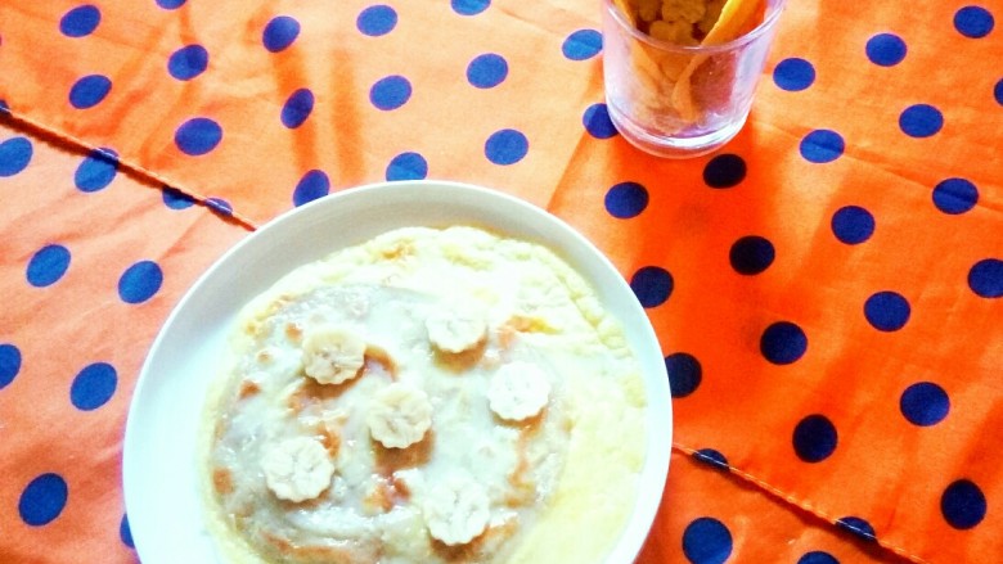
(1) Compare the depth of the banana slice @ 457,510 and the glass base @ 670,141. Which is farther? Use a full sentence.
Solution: Given the banana slice @ 457,510 and the glass base @ 670,141, the farther one from the lens is the glass base.
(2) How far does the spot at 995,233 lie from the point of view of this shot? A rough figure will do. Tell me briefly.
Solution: The spot at 995,233 is at a depth of 25 inches.
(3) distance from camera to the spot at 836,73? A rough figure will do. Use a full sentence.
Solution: The range from the camera to the spot at 836,73 is 27 inches.
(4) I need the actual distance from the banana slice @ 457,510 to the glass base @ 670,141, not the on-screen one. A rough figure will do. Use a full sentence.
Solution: The estimated distance from the glass base @ 670,141 to the banana slice @ 457,510 is 8 inches.
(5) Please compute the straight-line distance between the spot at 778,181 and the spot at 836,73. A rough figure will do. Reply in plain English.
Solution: Straight-line distance, the spot at 778,181 to the spot at 836,73: 3 inches.
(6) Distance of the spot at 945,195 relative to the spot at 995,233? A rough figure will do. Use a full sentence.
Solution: The direct distance between the spot at 995,233 and the spot at 945,195 works out to 1 inch.
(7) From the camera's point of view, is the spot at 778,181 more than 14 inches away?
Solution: yes
